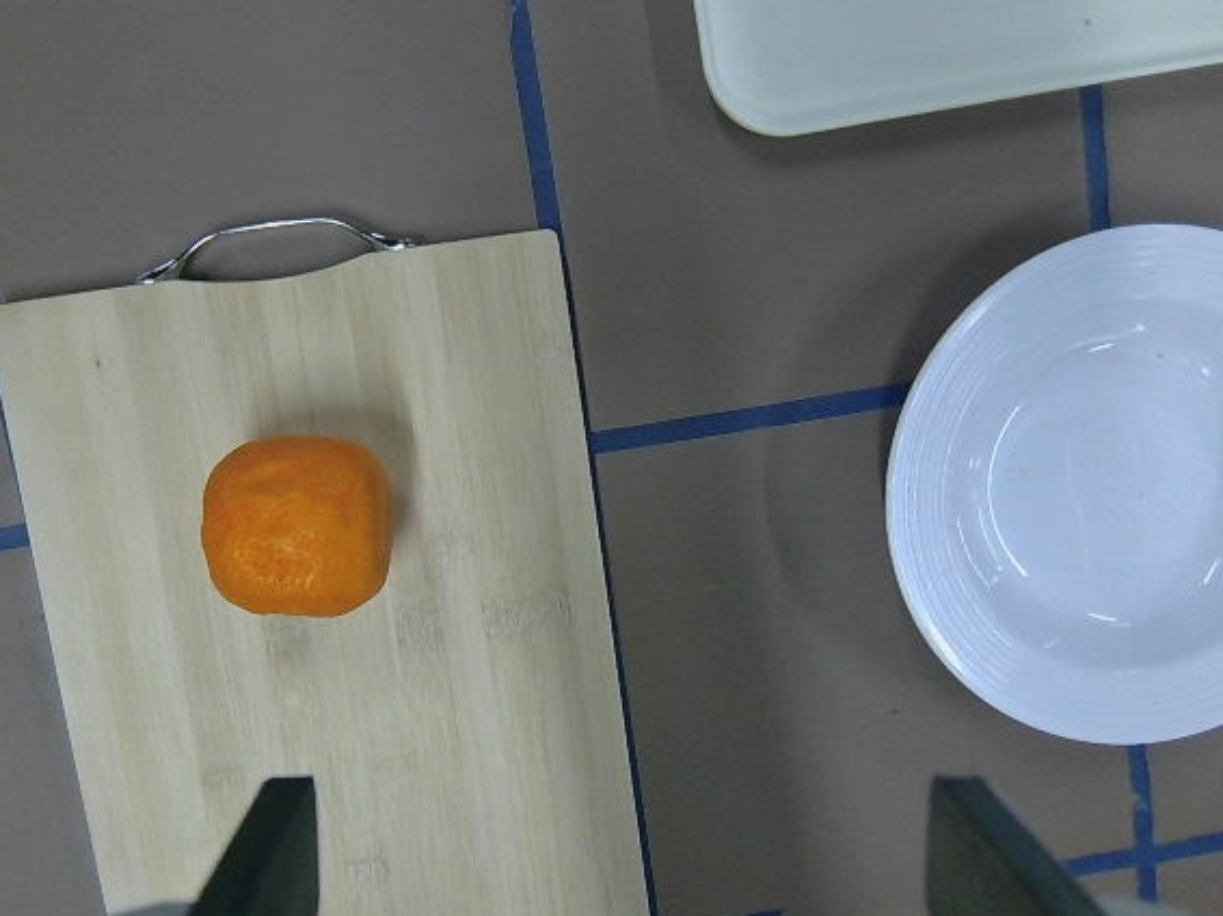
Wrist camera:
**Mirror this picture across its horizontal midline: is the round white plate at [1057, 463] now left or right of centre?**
right

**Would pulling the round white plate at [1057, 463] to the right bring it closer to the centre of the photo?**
no

